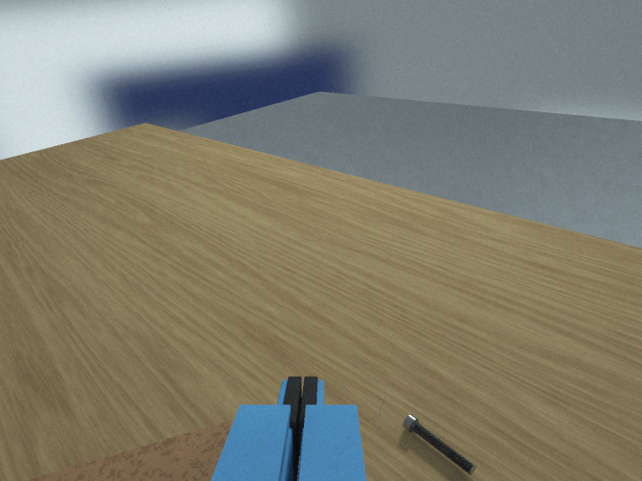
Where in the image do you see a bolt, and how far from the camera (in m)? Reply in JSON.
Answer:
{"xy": [438, 444], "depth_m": 0.240}

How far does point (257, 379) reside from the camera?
303 mm

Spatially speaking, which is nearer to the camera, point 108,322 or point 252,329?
point 252,329

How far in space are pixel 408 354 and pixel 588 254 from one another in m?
0.221

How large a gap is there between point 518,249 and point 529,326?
115 millimetres

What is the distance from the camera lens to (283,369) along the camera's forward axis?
309mm

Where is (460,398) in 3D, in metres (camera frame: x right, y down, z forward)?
(0.090, 0.102, 0.273)

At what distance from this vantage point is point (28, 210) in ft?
2.054

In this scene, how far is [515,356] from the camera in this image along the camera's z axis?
0.300m

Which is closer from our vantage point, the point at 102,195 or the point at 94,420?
the point at 94,420

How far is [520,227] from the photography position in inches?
17.97

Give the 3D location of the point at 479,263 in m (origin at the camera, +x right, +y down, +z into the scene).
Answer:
(0.151, 0.022, 0.405)

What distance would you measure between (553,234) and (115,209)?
1.825 ft

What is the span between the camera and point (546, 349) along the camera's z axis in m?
0.303

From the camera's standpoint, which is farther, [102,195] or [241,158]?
[241,158]

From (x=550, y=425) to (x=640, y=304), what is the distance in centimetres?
15.6

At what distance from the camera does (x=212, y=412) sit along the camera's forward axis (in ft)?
0.921

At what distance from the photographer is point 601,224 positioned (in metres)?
2.205
